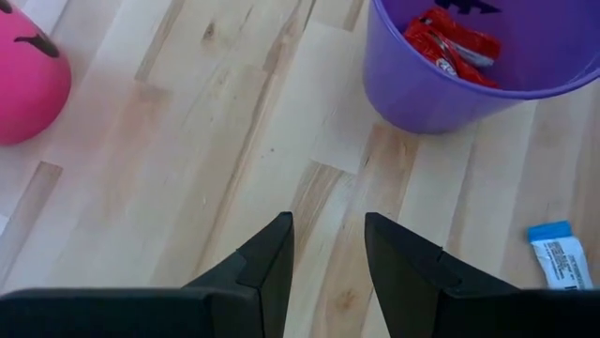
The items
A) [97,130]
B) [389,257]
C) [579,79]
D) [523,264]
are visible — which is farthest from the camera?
[97,130]

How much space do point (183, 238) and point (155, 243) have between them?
0.02 metres

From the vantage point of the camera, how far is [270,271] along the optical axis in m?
0.07

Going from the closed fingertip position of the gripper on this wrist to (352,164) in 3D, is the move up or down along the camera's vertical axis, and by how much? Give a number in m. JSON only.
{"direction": "up", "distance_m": 0.025}

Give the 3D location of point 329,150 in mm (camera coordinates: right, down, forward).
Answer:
(23, -18, 261)

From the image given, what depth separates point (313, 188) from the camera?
10.05 inches

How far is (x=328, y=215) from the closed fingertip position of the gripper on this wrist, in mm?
143

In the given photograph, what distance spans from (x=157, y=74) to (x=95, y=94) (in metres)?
0.06

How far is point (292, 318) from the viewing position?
0.777 feet

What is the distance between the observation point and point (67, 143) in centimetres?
26.4

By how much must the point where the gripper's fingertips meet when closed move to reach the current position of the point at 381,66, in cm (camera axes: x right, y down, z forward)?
(4.2, -8.9, 9.3)

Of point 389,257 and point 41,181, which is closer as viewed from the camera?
point 389,257

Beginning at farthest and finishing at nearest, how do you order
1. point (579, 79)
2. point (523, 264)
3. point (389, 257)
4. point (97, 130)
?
point (97, 130) → point (523, 264) → point (579, 79) → point (389, 257)

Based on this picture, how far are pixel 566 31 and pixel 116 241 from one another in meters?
0.36

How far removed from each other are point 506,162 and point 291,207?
18.8 cm

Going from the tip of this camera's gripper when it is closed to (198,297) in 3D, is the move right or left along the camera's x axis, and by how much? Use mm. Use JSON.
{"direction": "left", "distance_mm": 22}

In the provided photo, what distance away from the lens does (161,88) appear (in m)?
0.27

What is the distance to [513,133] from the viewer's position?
0.859 ft

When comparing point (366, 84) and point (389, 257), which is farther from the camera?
point (366, 84)

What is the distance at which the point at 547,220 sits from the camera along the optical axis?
0.25m

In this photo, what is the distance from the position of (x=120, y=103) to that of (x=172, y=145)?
6.4 cm

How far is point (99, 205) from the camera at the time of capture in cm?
25.4

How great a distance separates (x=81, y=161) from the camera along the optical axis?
261 millimetres

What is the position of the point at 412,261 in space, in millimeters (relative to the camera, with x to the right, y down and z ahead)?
(25, 21, 70)

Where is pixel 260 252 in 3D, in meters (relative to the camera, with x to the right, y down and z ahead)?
(-0.010, 0.020, 0.074)

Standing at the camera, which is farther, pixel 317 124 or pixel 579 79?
pixel 317 124

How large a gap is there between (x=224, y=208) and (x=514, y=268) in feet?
0.79
